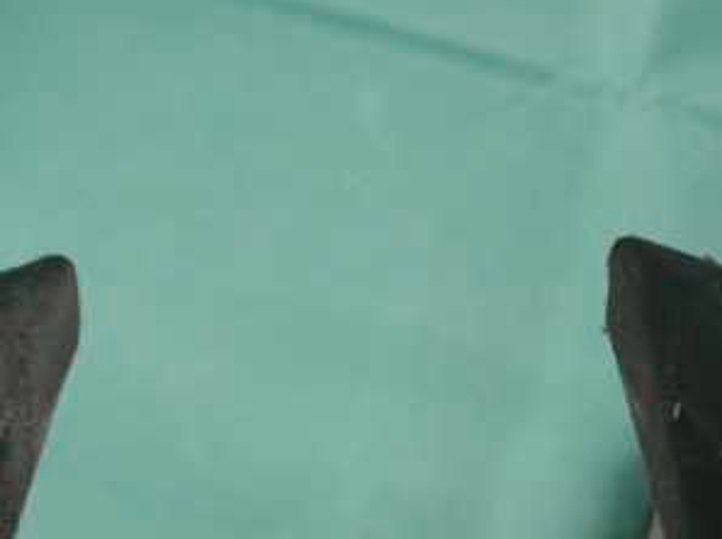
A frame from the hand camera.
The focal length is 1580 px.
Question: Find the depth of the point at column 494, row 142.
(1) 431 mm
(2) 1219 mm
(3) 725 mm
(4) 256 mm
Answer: 1

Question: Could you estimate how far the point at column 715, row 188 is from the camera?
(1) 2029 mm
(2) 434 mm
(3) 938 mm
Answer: 2

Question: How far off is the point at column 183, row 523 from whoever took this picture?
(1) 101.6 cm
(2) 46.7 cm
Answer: 2

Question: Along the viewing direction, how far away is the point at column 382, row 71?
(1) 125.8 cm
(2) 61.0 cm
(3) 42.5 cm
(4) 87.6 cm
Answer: 3

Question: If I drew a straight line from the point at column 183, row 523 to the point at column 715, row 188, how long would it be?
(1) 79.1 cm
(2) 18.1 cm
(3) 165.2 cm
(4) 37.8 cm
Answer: 2

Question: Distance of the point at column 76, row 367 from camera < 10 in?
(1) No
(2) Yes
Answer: 1

